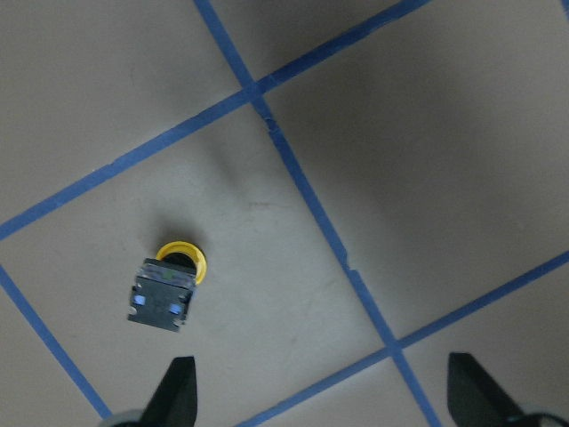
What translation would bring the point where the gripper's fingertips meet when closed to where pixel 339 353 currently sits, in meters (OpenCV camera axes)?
(0.030, 0.054, 0.173)

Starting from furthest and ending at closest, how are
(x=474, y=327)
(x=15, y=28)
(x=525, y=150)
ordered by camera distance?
(x=474, y=327), (x=525, y=150), (x=15, y=28)

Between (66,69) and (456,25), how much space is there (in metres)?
0.27

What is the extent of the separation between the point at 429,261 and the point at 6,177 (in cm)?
31.9

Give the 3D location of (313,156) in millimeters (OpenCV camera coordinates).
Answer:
(19, -43, 300)

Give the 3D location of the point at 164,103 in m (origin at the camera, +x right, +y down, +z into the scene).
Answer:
(-0.086, -0.078, 0.288)

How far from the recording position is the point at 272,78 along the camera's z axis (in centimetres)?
28.8

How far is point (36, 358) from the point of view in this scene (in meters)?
0.32

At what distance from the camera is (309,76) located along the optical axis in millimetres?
289

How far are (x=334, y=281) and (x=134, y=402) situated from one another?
18.9cm

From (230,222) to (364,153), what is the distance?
111 millimetres

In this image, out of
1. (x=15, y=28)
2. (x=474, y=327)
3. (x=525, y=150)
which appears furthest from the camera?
(x=474, y=327)

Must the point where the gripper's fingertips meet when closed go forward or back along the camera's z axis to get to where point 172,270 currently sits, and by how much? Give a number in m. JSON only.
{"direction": "forward", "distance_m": 0.101}

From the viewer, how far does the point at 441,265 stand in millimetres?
322

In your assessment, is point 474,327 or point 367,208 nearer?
point 367,208

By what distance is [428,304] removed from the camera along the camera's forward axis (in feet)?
1.08

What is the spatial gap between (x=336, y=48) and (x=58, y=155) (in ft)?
0.69

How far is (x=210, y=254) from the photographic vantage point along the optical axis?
1.022 feet

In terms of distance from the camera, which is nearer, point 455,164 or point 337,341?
point 455,164

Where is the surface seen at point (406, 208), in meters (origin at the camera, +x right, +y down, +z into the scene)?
(0.090, -0.005, 0.311)

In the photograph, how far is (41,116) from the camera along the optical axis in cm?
28.7

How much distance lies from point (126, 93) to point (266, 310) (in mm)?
188

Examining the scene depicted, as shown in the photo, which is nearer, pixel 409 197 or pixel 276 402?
pixel 409 197

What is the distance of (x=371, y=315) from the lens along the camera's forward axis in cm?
32.8

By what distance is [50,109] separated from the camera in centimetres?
28.6

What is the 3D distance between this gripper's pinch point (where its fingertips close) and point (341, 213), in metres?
0.16

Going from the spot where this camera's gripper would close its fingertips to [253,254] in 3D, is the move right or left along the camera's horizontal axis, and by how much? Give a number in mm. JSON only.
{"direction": "left", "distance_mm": 38}
